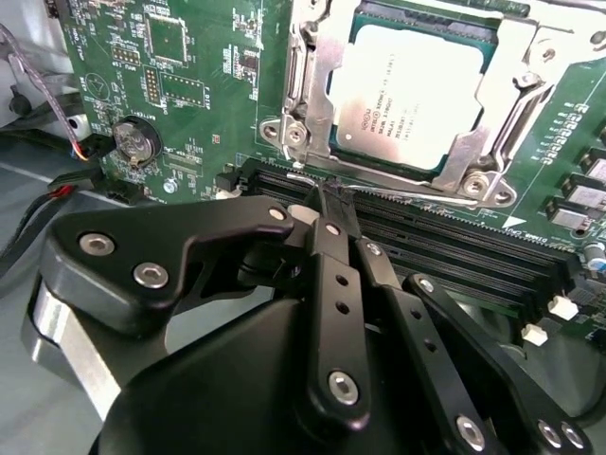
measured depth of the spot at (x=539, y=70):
0.108 meters
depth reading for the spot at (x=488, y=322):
0.178 meters
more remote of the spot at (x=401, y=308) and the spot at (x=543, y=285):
The spot at (x=543, y=285)
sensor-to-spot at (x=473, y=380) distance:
0.093 meters
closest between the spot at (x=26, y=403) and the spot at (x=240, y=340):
The spot at (x=240, y=340)
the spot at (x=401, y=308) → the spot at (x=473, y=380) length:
0.025 meters
